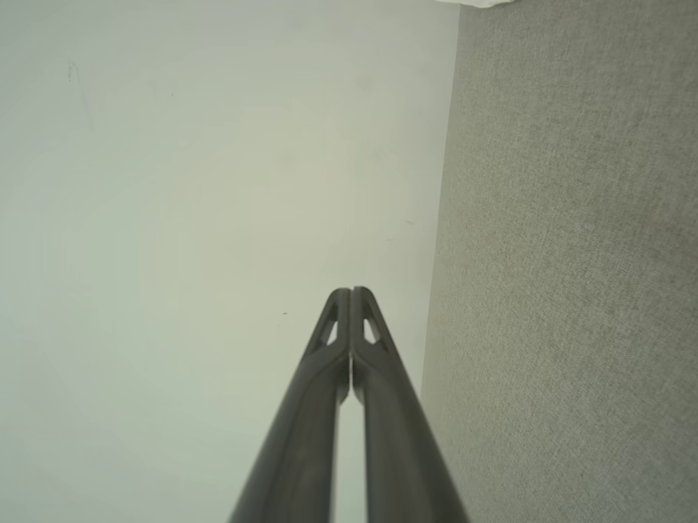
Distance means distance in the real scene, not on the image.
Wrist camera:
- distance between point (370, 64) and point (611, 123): 41.6 centimetres
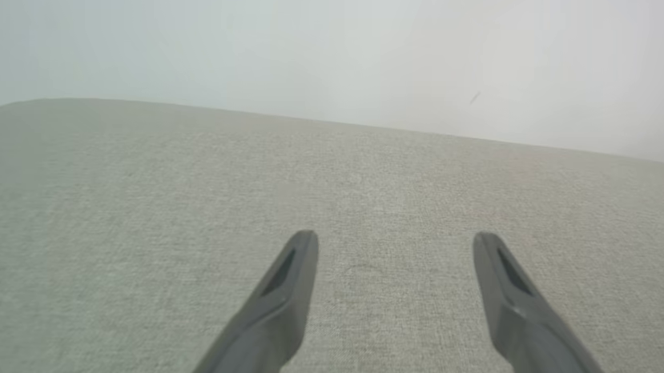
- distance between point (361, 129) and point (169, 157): 18.2 centimetres
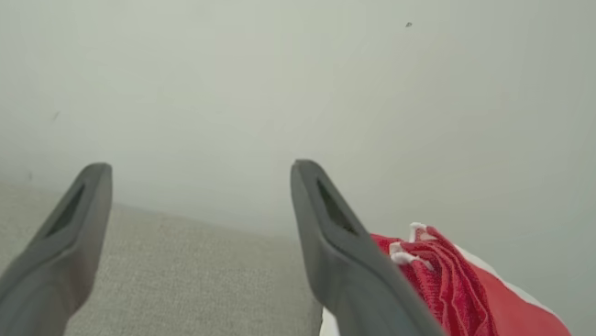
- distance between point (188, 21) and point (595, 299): 68.6 centimetres
